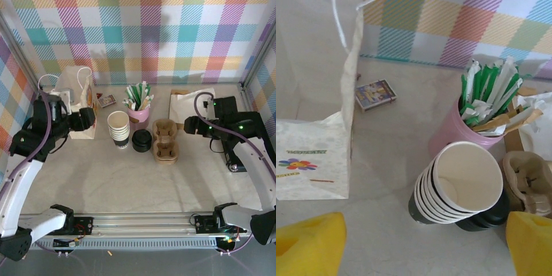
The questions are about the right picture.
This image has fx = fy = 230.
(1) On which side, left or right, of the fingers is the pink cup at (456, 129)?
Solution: right
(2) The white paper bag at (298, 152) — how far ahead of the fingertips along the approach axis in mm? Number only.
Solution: 131
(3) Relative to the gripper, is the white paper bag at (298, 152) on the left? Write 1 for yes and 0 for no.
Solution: 1
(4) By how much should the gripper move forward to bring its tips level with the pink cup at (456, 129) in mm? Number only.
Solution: 280
